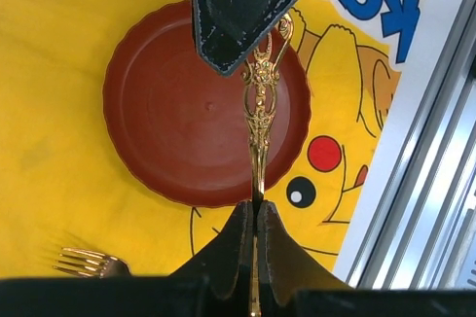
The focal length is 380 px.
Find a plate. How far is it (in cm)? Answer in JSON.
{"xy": [177, 129], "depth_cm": 32.8}
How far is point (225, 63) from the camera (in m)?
0.12
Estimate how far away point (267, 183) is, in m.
0.34
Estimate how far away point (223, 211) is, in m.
0.34
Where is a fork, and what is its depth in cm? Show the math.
Pixel: (80, 263)
Edges: (58, 258), (130, 272)
Span in pixels = sqrt((130 - 58)^2 + (272 - 258)^2) = 73 px
Actual span: about 5.8 cm
Depth = focal length * actual span / span in pixels = 380 * 5.8 / 73 = 30.2 cm
